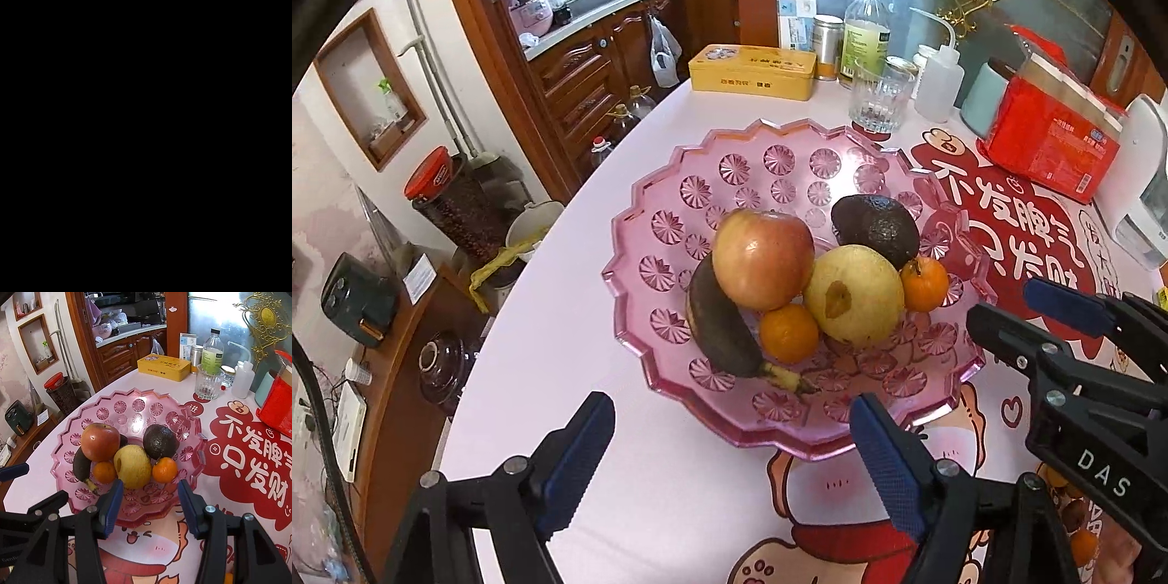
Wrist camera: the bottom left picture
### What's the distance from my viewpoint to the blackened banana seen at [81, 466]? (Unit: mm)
215 millimeters

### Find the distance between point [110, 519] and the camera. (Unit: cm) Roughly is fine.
8 centimeters

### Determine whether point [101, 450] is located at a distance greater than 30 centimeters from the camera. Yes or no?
no

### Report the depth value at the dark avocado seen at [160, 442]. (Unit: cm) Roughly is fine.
21 centimeters

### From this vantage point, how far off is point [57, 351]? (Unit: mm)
948 millimeters

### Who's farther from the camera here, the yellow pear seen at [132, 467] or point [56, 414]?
point [56, 414]

